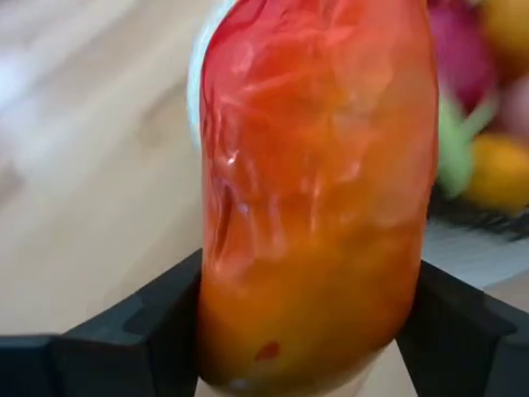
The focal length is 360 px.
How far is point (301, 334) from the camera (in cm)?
6.9
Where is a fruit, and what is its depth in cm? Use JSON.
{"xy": [312, 189], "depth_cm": 6.5}
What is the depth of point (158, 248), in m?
0.28
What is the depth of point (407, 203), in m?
0.07
